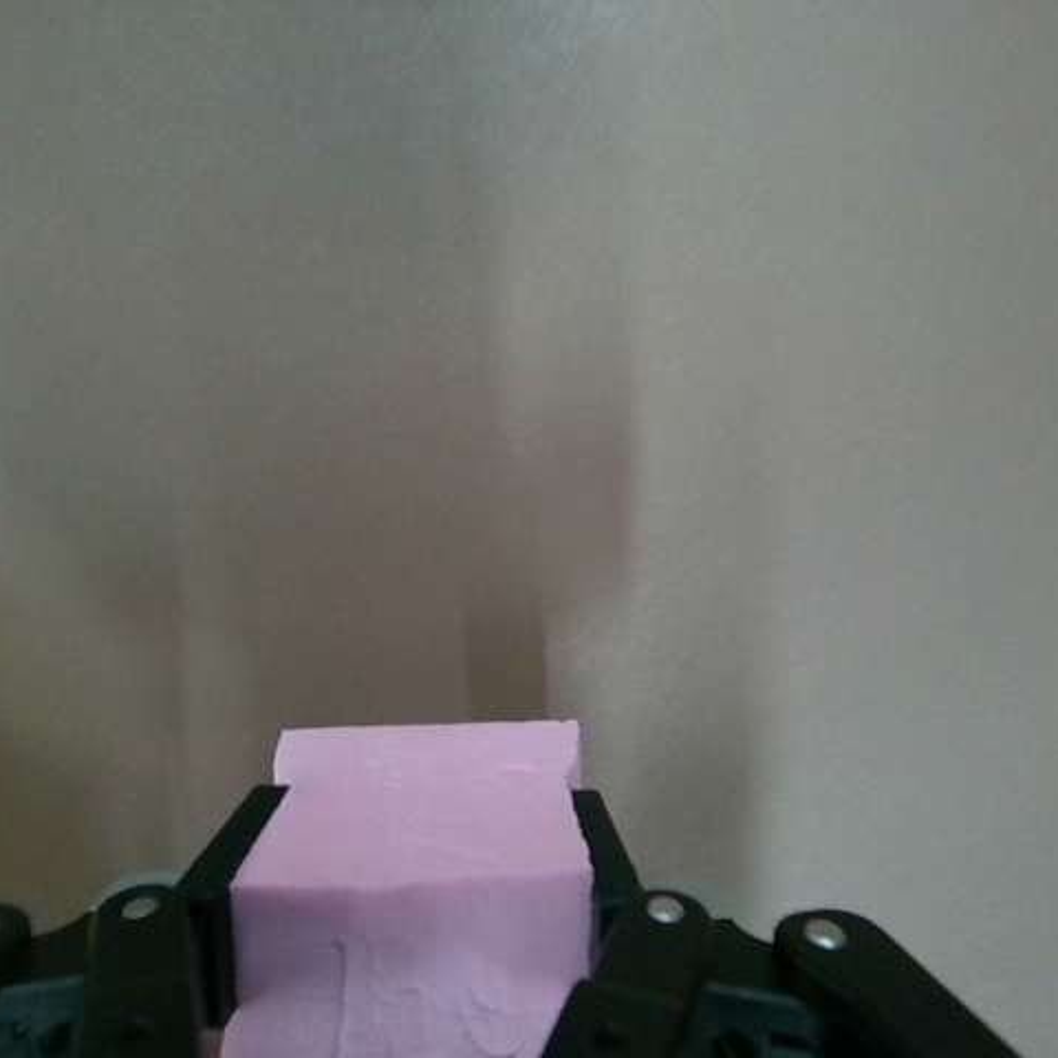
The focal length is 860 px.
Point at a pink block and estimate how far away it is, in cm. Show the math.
Location: (411, 893)
Opposite edges: (232, 890), (589, 890)
Size in the image = 589 - 232 = 357 px
Physical size ≈ 5.2 cm
Distance = focal length · physical size / size in the image = 860 · 5.2 / 357 = 12.5 cm
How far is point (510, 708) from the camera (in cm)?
20.6
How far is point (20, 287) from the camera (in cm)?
18.8
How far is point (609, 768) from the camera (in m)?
0.21
